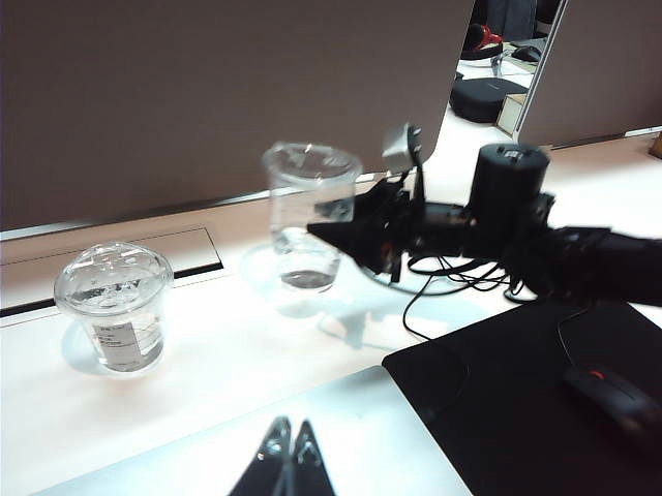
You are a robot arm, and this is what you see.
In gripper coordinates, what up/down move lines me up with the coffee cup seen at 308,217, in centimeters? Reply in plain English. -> The gripper's vertical error to the coffee cup seen at 308,217, expressed in its own frame, is 11.4 cm down.
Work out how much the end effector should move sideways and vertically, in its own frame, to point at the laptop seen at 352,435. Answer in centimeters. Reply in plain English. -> The in-plane displacement from the gripper axis to the laptop seen at 352,435 amounts to 1.8 cm right and 27.1 cm down.
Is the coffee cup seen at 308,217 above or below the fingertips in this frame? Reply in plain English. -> In the frame, the coffee cup seen at 308,217 is above the fingertips.
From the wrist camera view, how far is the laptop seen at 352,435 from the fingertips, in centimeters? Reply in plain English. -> The distance separating the laptop seen at 352,435 from the fingertips is 35.2 cm.
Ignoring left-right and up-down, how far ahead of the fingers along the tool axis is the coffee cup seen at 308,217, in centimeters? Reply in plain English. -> The remaining forward travel before the fingers are even with the coffee cup seen at 308,217 is 34.7 cm.
